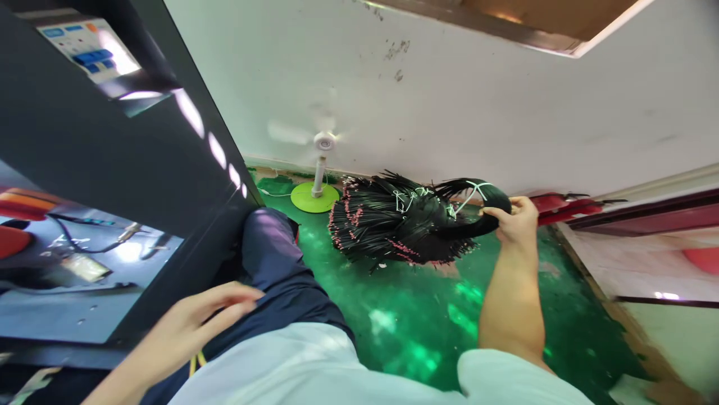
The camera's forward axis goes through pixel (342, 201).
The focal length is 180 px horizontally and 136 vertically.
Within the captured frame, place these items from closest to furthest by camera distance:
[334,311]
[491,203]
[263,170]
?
[491,203] < [334,311] < [263,170]

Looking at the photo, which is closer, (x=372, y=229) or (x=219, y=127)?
(x=219, y=127)

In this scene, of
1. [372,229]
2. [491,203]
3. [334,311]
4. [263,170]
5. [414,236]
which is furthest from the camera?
[263,170]

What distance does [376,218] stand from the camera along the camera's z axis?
711 millimetres

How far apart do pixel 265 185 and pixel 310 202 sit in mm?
354

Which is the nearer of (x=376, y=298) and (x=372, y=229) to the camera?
(x=372, y=229)

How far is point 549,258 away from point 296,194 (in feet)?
6.74

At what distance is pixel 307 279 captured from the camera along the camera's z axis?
1.459 feet

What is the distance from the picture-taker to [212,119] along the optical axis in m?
0.30

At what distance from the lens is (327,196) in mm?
1158

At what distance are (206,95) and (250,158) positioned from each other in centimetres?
85.7

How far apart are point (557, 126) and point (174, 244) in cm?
146.1

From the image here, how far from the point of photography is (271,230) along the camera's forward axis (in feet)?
1.63

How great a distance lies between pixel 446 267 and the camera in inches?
42.96

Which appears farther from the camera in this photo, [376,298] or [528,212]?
[376,298]

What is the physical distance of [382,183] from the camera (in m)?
0.83

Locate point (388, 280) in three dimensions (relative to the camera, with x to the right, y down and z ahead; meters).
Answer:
(0.249, 0.568, 0.965)

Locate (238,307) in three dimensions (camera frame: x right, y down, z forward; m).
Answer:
(-0.107, 0.144, 0.183)

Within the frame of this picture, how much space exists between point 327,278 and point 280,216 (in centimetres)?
57.7

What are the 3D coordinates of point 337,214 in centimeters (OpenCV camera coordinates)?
(-1.8, 7.2, 74.7)

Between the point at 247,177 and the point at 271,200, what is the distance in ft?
2.25

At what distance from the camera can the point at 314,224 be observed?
109.8 centimetres

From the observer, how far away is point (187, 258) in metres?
0.35
